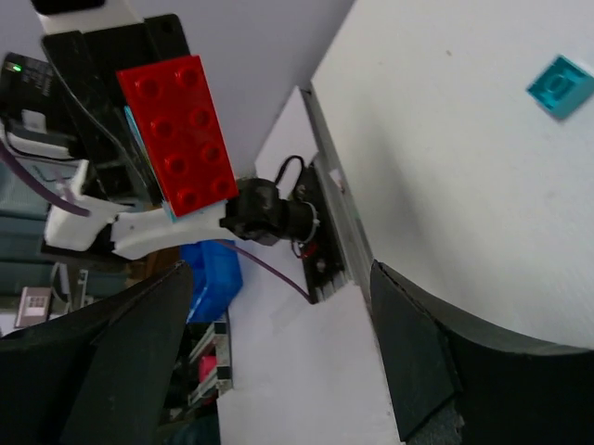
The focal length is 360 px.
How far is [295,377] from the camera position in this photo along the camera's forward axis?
58.5cm

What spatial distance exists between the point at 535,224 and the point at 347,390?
0.302m

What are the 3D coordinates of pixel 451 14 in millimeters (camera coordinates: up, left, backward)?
(235, -170, -395)

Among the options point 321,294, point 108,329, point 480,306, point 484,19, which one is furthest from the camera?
point 321,294

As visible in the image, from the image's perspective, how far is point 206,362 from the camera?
93.7 cm

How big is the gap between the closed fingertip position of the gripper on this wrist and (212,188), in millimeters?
50

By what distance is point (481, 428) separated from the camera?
0.220 feet

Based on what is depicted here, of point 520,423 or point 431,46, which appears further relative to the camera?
point 431,46

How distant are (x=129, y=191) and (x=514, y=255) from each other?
301mm

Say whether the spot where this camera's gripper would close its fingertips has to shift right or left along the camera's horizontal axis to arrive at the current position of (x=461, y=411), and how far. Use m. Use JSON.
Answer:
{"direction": "right", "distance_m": 0.038}

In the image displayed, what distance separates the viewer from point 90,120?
0.722 feet

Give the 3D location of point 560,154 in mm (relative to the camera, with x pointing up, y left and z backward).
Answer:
(58, -206, -281)

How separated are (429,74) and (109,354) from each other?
43.7 centimetres

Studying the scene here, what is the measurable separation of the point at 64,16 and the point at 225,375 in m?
0.779

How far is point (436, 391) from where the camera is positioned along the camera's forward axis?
8.2cm

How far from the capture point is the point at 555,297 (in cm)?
27.1

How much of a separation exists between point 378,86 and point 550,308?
0.349m

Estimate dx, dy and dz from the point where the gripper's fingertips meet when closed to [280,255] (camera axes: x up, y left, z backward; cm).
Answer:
(-3.5, 2.5, -54.2)

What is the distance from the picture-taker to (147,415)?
10.2cm

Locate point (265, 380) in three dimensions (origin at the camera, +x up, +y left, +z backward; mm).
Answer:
(-288, 59, -682)

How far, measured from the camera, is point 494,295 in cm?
31.4

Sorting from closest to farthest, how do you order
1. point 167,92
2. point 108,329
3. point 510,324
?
point 108,329, point 167,92, point 510,324

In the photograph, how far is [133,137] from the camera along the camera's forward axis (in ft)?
0.631

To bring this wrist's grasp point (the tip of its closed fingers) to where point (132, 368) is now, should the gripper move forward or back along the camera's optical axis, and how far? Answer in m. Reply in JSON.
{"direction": "back", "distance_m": 0.057}

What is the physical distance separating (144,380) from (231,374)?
2.651ft

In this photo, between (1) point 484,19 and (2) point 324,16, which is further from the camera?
(2) point 324,16

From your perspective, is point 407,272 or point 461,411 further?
point 407,272
